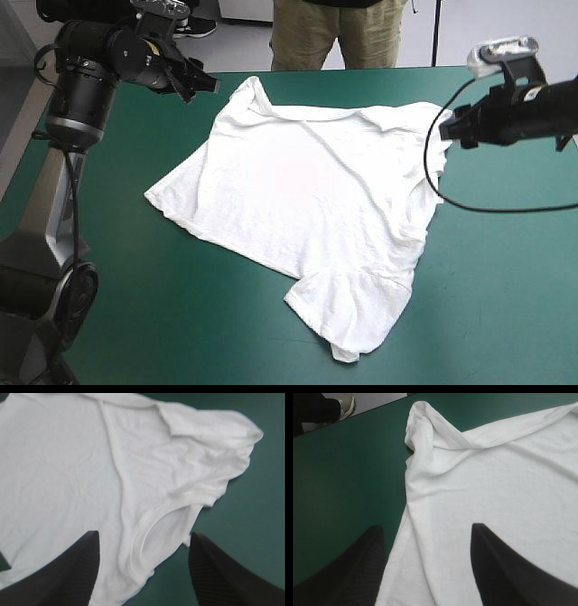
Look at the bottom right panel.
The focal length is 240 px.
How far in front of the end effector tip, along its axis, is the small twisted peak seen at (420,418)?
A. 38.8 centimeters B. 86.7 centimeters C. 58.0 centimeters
A
